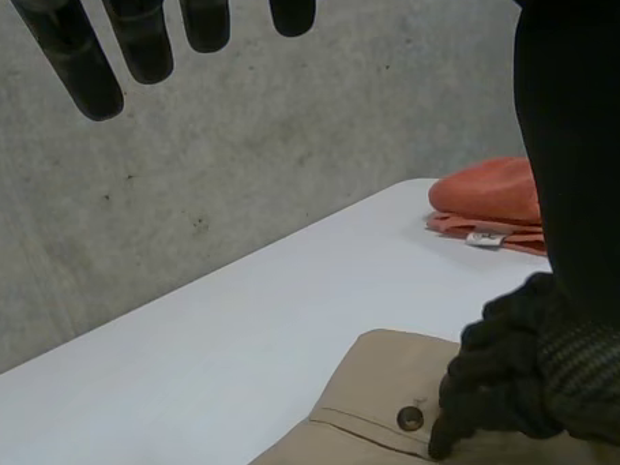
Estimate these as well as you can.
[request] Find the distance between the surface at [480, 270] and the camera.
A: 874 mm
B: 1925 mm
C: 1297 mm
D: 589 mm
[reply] D
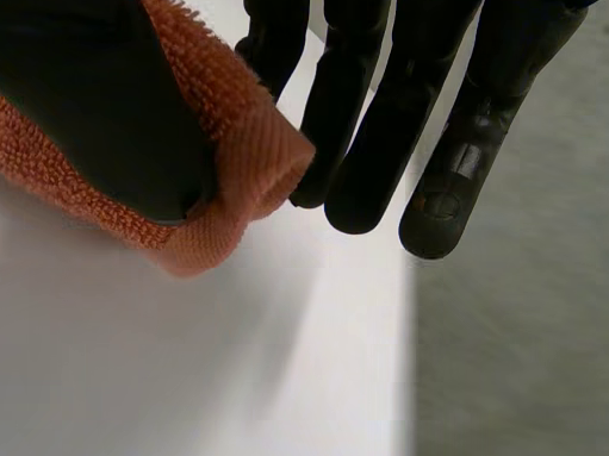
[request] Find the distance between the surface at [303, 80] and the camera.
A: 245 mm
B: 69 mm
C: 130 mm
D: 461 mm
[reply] D
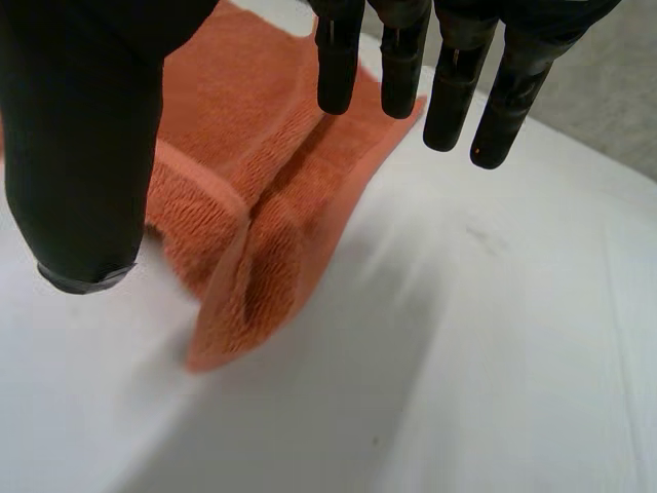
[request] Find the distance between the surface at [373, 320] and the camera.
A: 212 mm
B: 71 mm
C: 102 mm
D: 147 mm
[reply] A
